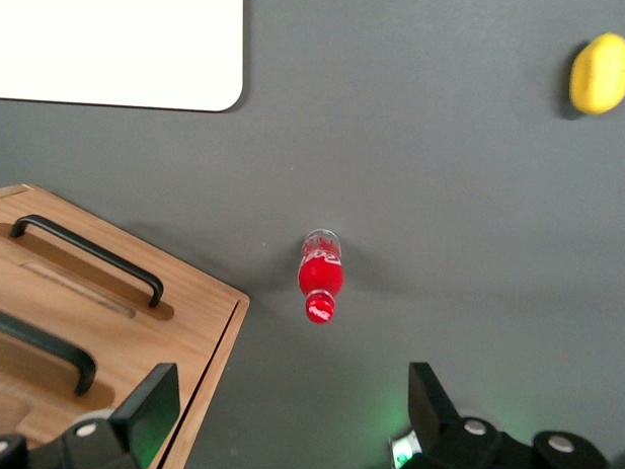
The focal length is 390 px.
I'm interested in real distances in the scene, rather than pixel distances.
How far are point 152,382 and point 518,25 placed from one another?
21.01 inches

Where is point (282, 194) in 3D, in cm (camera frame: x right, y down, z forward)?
(-4.1, -5.3, 52.5)

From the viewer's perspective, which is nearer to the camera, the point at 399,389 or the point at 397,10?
the point at 397,10

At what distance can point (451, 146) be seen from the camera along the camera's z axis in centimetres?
50.3

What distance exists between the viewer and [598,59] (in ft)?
1.41

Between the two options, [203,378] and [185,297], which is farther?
[185,297]

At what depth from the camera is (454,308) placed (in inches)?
22.80

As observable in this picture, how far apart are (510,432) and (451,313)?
263 millimetres

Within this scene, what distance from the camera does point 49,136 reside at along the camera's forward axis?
1.647 ft

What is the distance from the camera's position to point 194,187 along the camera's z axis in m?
0.52

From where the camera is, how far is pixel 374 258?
554 millimetres

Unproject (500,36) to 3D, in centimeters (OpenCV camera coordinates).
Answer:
(22.5, -23.6, 46.2)

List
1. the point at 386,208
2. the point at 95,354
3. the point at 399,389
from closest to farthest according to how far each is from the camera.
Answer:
the point at 95,354 < the point at 386,208 < the point at 399,389

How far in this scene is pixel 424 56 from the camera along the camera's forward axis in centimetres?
46.9

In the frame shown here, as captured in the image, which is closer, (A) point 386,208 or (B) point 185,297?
(B) point 185,297

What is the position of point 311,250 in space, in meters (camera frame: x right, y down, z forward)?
(-0.001, 0.019, 0.470)

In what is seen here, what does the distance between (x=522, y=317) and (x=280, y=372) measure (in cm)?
38.1

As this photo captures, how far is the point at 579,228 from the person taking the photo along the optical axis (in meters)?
0.54

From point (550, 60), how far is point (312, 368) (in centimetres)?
53.3

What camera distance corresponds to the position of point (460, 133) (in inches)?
19.60

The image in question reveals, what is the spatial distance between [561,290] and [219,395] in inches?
21.81

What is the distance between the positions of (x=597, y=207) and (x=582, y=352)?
0.24 meters

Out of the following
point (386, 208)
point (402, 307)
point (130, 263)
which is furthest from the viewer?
point (402, 307)
